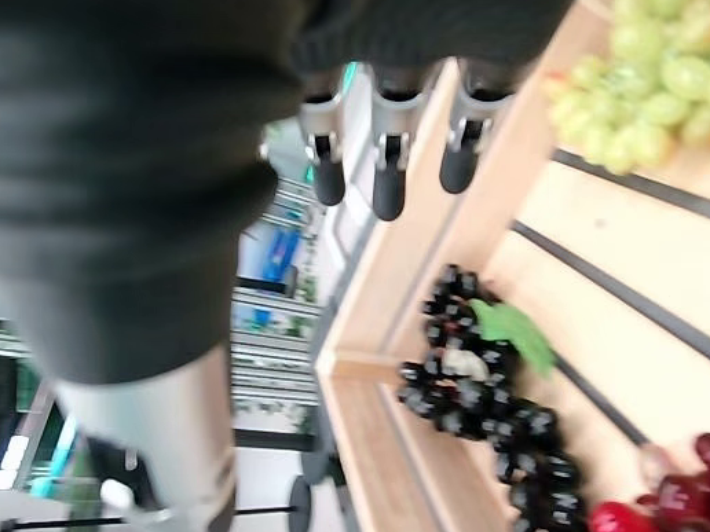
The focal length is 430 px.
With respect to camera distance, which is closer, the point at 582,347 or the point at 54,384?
the point at 54,384

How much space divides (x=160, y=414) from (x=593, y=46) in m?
0.37

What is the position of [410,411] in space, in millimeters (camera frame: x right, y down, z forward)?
(53, 139, 405)

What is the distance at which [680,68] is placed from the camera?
0.787ft

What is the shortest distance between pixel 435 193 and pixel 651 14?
0.17 meters

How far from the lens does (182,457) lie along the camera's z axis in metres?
0.08

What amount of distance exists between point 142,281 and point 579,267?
0.34 m

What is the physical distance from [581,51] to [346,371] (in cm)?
32.3

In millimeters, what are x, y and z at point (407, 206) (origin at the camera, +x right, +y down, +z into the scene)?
(44, -49, 375)

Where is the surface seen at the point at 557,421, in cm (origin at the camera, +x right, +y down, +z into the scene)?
(14.1, 10.9, 30.3)

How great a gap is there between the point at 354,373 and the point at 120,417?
370 millimetres

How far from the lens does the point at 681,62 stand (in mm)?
241

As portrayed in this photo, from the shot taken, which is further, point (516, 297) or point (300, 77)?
point (516, 297)

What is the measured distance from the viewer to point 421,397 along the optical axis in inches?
14.24

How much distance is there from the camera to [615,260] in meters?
0.31

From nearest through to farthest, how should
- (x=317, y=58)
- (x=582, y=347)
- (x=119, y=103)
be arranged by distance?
1. (x=119, y=103)
2. (x=317, y=58)
3. (x=582, y=347)

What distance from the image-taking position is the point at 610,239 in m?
0.32

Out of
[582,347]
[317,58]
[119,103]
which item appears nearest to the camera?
[119,103]

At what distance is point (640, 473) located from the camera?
244mm

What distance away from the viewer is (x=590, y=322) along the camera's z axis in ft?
1.03

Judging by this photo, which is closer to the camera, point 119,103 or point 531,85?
point 119,103

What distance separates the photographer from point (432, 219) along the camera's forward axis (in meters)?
0.39

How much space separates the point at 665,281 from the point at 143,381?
0.31 meters
